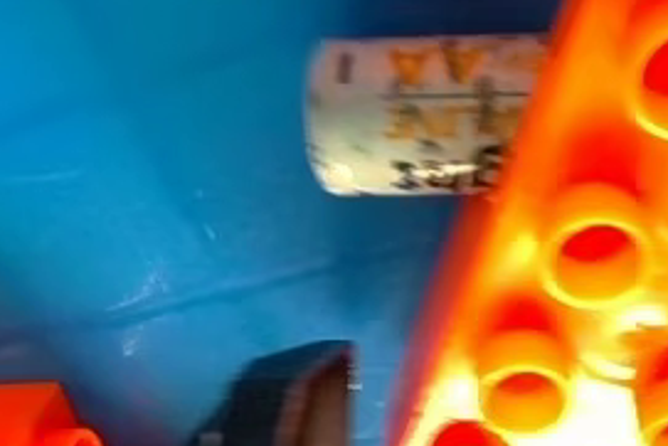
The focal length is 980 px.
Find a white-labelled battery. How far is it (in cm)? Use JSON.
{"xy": [405, 114], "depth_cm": 9.3}
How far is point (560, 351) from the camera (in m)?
0.087
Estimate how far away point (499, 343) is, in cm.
8.7
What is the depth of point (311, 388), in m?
0.104
